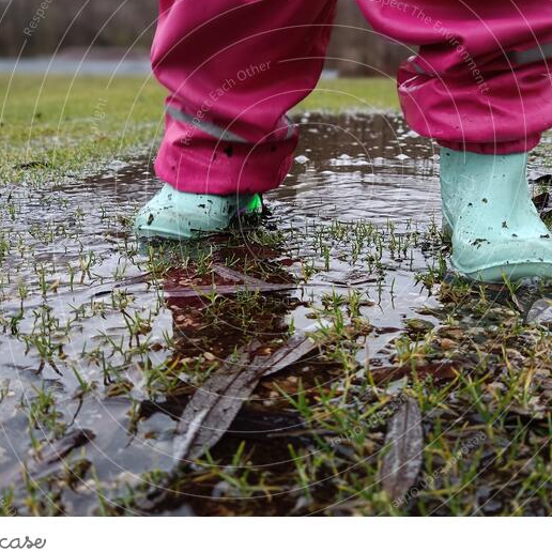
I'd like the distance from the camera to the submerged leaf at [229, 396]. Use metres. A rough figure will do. 0.75 m.
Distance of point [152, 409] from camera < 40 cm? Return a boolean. False
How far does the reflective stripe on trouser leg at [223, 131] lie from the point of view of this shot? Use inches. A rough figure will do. 42 in.
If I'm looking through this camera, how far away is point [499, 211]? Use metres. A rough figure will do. 0.95 m.
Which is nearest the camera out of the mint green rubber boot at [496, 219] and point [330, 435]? Point [330, 435].
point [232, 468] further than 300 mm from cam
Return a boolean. True
